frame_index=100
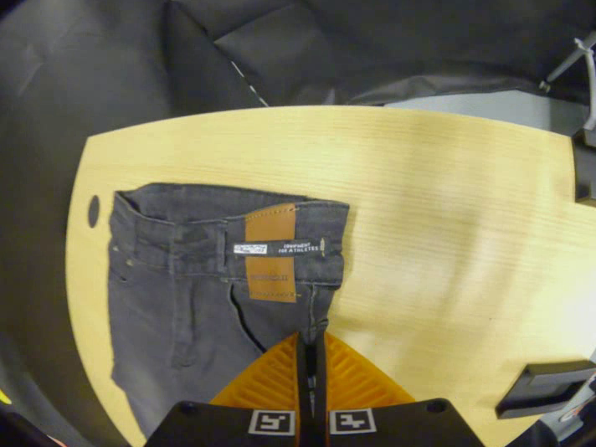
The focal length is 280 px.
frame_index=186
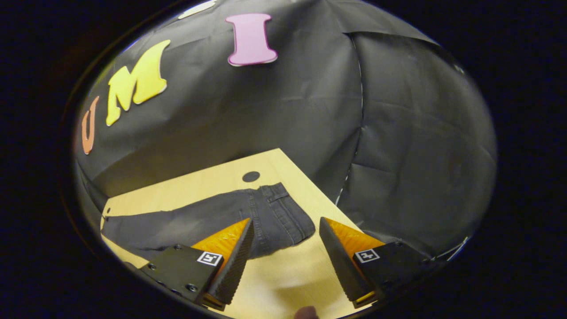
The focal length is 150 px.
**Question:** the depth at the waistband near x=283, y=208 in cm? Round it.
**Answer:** 26 cm

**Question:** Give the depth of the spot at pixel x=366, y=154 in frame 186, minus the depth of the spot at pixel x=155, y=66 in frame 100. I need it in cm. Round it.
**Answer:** 15 cm

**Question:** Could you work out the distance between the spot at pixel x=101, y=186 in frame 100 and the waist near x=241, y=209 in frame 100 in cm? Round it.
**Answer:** 29 cm

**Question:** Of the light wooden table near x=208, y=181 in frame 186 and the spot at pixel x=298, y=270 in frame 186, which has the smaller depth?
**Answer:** the spot at pixel x=298, y=270 in frame 186

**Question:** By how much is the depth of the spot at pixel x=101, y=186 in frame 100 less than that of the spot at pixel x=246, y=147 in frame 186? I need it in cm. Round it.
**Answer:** 16 cm

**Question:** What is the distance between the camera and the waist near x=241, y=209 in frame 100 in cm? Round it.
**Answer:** 21 cm

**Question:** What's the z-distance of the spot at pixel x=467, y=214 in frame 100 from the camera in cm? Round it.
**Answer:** 15 cm

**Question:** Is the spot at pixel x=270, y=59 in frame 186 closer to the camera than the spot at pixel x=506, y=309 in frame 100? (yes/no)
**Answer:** no

